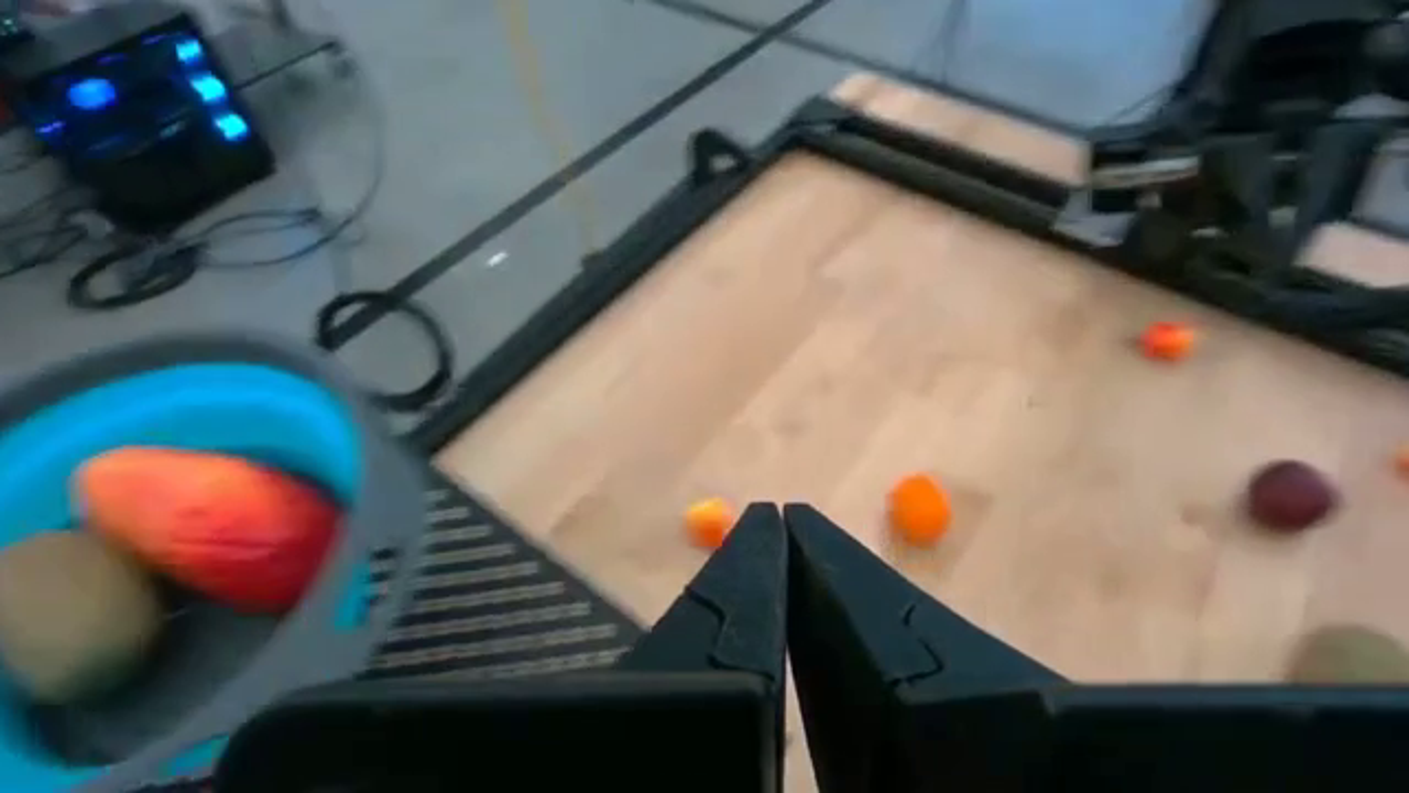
Guess how far the olive-brown fruit seen at (80, 606) is from the lens.
A: 12.7 cm
B: 26.8 cm
-> B
Guess how far the orange ball seen at (921, 514) is from the lens.
A: 46.3 cm
B: 89.0 cm
-> A
Guess how far the blue bowl is from the lens.
A: 53.4 cm
B: 32.2 cm
-> B
Guess how far the long red-orange fruit seen at (216, 518) is from the lens.
A: 59.9 cm
B: 28.1 cm
-> B
I'm curious how wide the orange ball seen at (921, 514) is.
A: 3.8 cm
B: 2.4 cm
-> A
